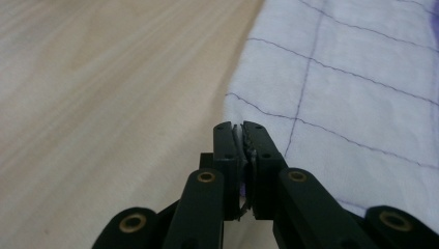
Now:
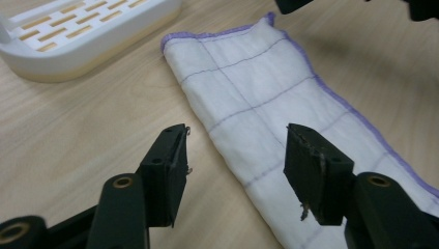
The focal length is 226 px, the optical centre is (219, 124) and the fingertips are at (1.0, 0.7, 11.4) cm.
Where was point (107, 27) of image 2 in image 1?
out of view
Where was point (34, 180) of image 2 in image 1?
[57, 70]
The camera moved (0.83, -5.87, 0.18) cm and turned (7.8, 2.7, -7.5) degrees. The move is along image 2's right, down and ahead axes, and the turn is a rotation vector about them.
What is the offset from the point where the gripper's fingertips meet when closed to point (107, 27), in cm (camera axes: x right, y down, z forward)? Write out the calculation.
In image 1: out of view, so can't triangulate
Depth ≈ 17.0 cm
Right of the camera ≈ -8.6 cm
Down from the camera ≈ -7.4 cm
From the fingertips = (right, down, depth) − fingertips = (-8.6, -7.4, 17.0) − (1.0, 0.7, 11.4) = (-9.6, -8.1, 5.6) cm
Would closing now pinch that exact spot? no
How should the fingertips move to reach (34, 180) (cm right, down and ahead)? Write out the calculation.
In image 1: (57, 70)
Lens distortion: small
Without the rotation = (57, 70) rotated by (-7.8, -2.7, 7.5) degrees = (52, 79)
Parallax in y = 79 − 180 = -101 px
Pixels from centre = 79 − 124 = -45 px
Depth = (focal length × move down − pixels from centre × move ahead) ÷ parallax = (226 × (-5.87) − (-45) × 0.18) ÷ (-101) = (-1326.62 − (-8.1)) ÷ (-101) = -1318.52 ÷ (-101) = 13.1 cm
Right of the camera ≈ -10.9 cm
Down from the camera ≈ 3.2 cm
From the fingertips = (right, down, depth) − fingertips = (-10.9, 3.2, 13.1) − (1.0, 0.7, 11.4) = (-11.9, 2.5, 1.7) cm
Would closing now pinch that exact spot? no
